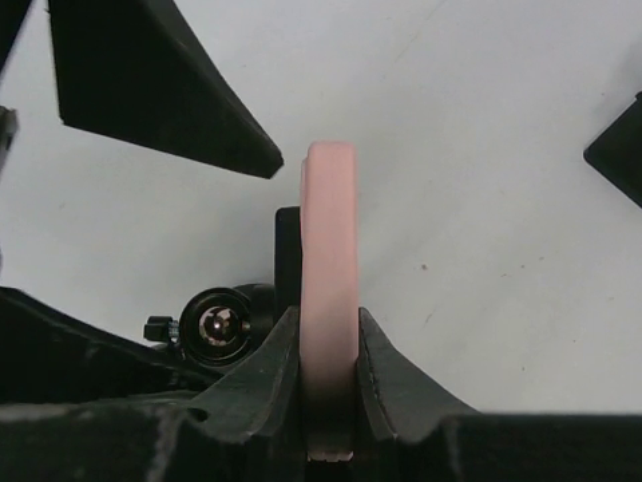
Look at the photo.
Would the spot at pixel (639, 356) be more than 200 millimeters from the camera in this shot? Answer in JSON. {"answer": true}
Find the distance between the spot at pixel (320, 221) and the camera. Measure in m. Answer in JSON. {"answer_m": 0.118}
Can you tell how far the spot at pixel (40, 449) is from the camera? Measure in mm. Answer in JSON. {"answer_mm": 33}
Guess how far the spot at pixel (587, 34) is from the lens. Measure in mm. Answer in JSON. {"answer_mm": 447}
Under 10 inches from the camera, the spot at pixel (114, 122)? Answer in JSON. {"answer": true}
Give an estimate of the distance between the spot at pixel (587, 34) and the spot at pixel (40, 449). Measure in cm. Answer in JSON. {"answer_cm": 51.9}
